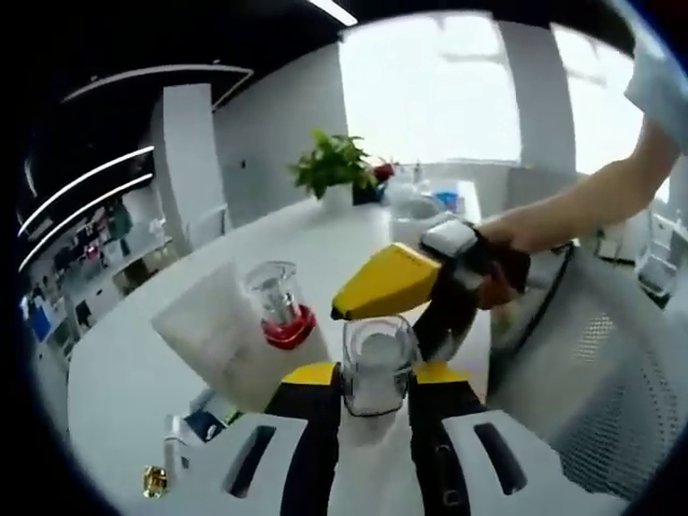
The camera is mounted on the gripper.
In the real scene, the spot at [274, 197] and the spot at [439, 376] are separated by 2.99 m, point to point.
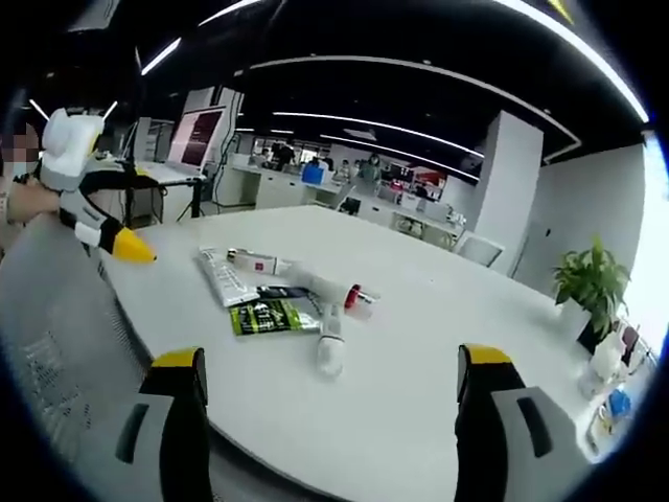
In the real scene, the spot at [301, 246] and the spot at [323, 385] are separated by 0.43 m, point to point.
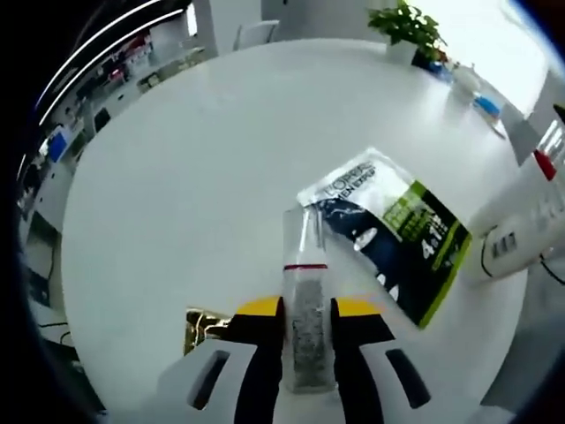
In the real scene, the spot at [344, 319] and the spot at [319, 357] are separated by 0.03 m, point to point.
